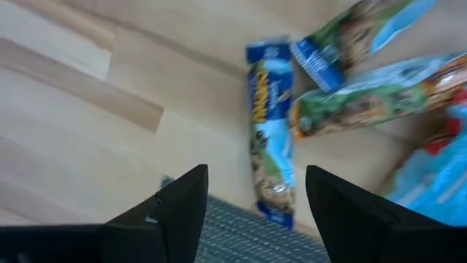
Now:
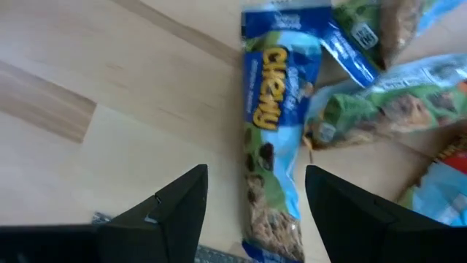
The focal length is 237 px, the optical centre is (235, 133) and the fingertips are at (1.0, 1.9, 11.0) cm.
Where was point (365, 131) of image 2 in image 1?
[332, 122]
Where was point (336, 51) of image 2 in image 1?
[309, 66]
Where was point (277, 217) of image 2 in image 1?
[275, 183]
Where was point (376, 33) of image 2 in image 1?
[336, 51]
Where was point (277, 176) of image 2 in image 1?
[271, 154]
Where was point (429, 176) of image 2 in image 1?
[411, 159]
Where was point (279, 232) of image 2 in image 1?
[276, 193]
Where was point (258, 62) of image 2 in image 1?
[253, 79]
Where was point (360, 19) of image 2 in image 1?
[325, 42]
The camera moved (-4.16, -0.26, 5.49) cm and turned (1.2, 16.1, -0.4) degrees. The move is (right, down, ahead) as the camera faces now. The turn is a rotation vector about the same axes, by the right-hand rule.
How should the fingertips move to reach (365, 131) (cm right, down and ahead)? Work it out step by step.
In image 1: (332, 122)
Lens distortion: small
Corrected for the turn = (332, 122) rotated by (-1.2, -16.1, 0.4) degrees = (261, 128)
Shift in x = 261 - 365 = -104 px
Pixels from centre = 261 - 235 = 26 px
Depth = (focal length * move right - pixels from centre * move ahead) / shift = (237 * (-4.16) - 26 * 5.49) / (-104) = (-985.92 - 142.74) / (-104) = -1128.66 / (-104) = 10.9 cm
Right of the camera = (x - centre x) * depth / focal length = (365 - 235) * 10.9 / 237 = 6.0 cm
Down from the camera = (y - centre y) * depth / focal length = (131 - 133) * 10.9 / 237 = -0.1 cm
Offset = (right, down, depth) - fingertips = (6.0, -0.1, 10.9) - (1.0, 1.9, 11.0) = (5.0, -2.0, -0.1) cm
If I closed now, would that point be between the fingertips? no
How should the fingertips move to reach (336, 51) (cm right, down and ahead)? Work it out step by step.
In image 1: (309, 66)
Lens distortion: small
Corrected for the turn = (309, 66) rotated by (-1.2, -16.1, 0.4) degrees = (240, 75)
Shift in x = 240 - 336 = -96 px
Pixels from centre = 240 - 235 = 5 px
Depth = (focal length * move right - pixels from centre * move ahead) / shift = (237 * (-4.16) - 5 * 5.49) / (-96) = (-985.92 - 27.45) / (-96) = -1013.37 / (-96) = 10.6 cm
Right of the camera = (x - centre x) * depth / focal length = (336 - 235) * 10.6 / 237 = 4.5 cm
Down from the camera = (y - centre y) * depth / focal length = (51 - 133) * 10.6 / 237 = -3.7 cm
Offset = (right, down, depth) - fingertips = (4.5, -3.7, 10.6) - (1.0, 1.9, 11.0) = (3.5, -5.6, -0.4) cm
If I closed now, would that point be between the fingertips? no
